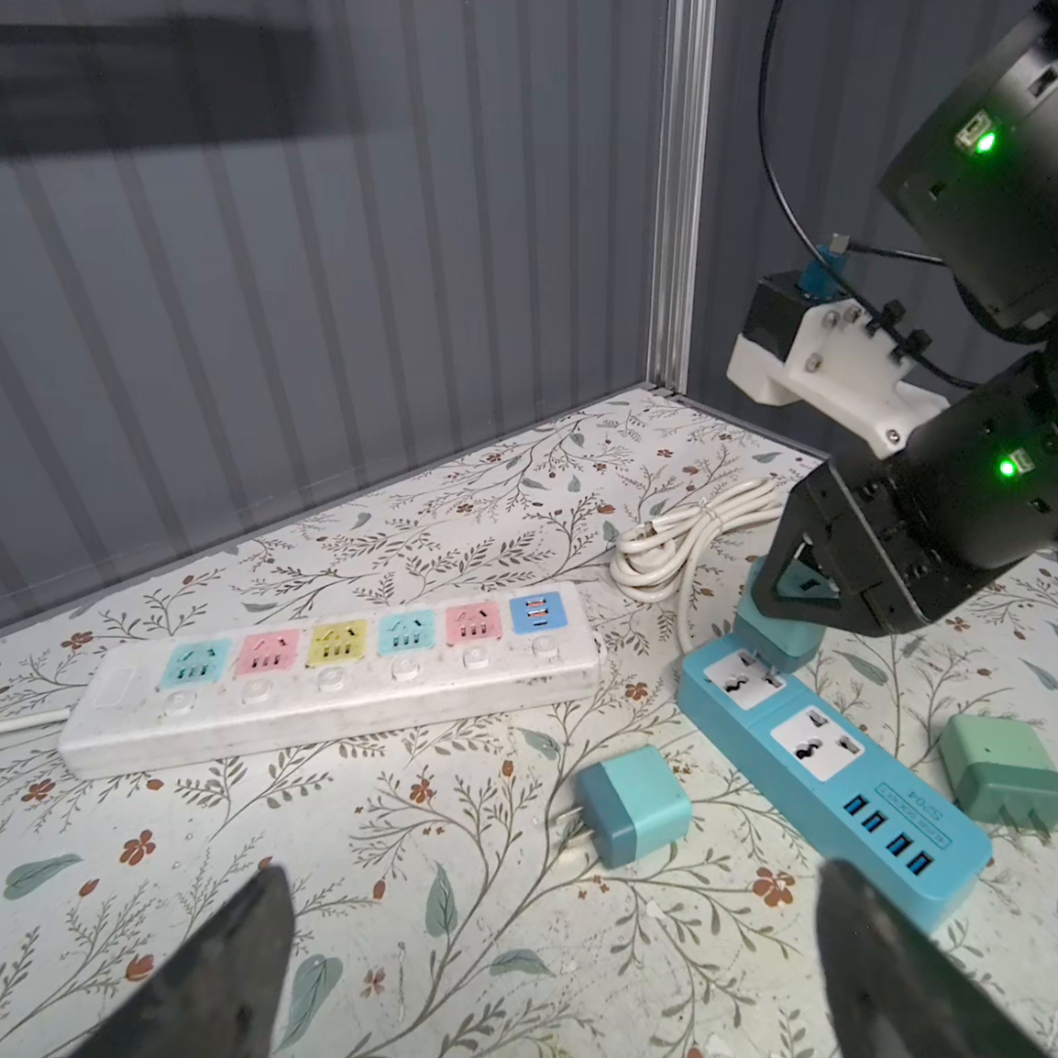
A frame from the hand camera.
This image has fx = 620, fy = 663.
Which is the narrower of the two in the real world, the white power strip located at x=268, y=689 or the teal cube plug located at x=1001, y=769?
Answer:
The teal cube plug
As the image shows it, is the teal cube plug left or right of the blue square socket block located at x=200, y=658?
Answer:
Right
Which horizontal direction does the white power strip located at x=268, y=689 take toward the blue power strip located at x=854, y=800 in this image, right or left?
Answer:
Right
